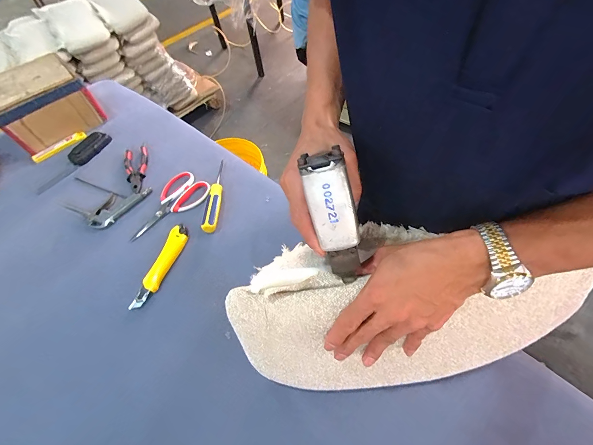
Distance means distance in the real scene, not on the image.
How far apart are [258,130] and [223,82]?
55.9 centimetres

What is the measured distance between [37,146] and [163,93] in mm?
1192

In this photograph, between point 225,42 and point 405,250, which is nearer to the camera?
point 405,250

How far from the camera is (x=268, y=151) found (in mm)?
1829

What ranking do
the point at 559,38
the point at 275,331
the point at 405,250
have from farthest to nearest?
the point at 275,331, the point at 405,250, the point at 559,38

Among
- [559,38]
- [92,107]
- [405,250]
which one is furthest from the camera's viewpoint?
[92,107]

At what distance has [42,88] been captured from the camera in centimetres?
71.5

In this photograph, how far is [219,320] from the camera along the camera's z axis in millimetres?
489

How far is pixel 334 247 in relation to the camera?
10.91 inches

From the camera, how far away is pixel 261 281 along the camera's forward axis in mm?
334

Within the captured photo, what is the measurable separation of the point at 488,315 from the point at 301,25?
1.76 metres

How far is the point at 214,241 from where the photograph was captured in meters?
0.57

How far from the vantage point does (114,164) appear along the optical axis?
702 millimetres

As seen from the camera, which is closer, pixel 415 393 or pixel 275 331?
pixel 275 331

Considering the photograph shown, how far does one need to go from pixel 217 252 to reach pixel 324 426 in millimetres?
335

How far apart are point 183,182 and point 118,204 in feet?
0.48

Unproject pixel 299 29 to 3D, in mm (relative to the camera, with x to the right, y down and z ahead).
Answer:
(19, -1082, 1632)

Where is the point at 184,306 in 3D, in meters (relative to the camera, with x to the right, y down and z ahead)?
(-0.192, 0.144, 0.499)

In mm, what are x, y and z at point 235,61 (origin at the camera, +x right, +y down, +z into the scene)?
(-480, -1269, 2297)

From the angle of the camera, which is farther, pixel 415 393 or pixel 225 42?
pixel 225 42

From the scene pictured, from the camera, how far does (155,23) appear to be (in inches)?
59.11

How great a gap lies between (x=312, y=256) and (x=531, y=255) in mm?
214

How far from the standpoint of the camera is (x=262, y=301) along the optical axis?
31.3 cm
